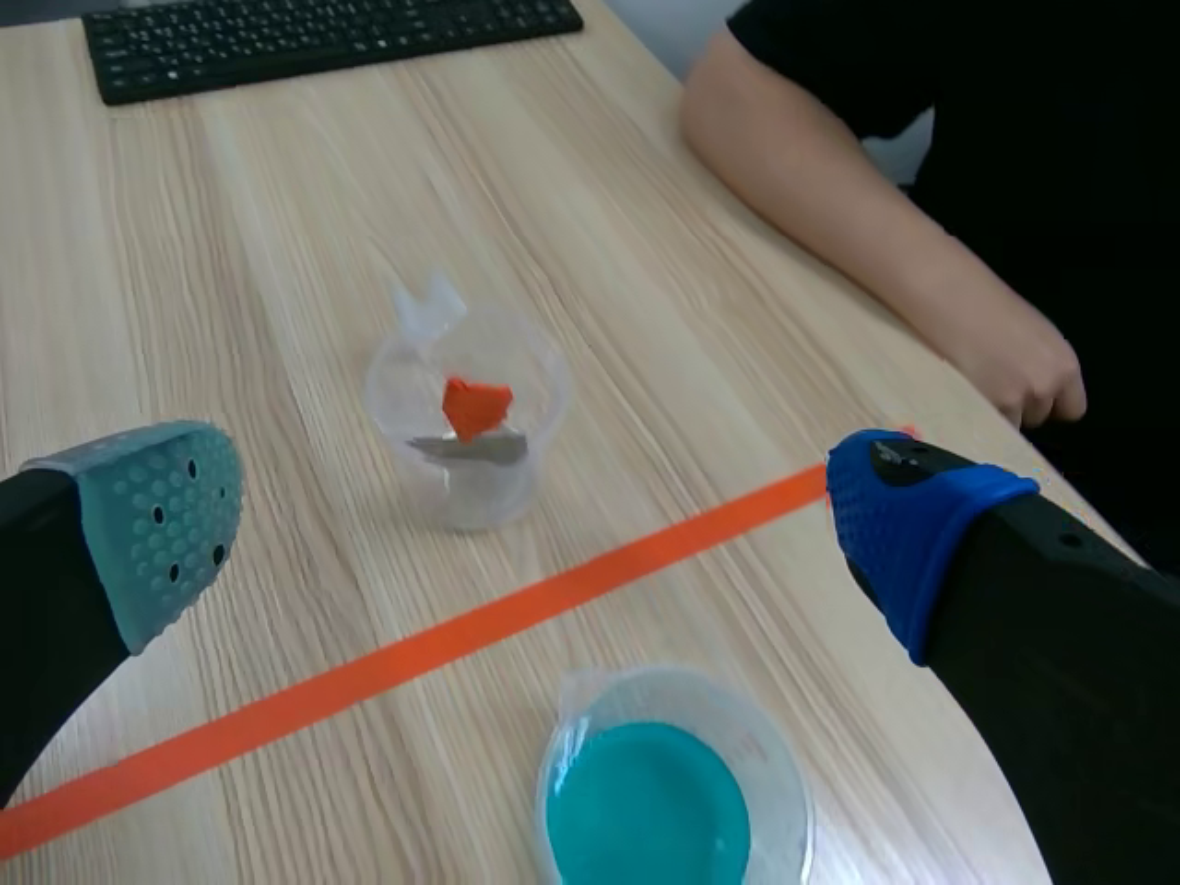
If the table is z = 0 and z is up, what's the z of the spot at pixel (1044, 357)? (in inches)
Approx. 0.7 inches.
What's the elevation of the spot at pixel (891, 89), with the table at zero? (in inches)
Approx. 3.4 inches.
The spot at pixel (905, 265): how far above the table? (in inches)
Approx. 1.4 inches.
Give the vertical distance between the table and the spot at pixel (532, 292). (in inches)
Approx. 0.0 inches.
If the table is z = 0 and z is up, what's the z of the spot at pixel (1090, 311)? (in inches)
Approx. 1.6 inches.
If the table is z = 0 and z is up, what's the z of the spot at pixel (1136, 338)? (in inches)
Approx. 1.6 inches.
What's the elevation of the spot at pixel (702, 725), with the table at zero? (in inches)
Approx. 1.6 inches.
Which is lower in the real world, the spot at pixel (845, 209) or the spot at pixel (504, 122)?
The spot at pixel (504, 122).
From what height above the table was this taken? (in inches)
Approx. 13.8 inches.
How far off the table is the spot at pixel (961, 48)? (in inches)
Approx. 5.1 inches.
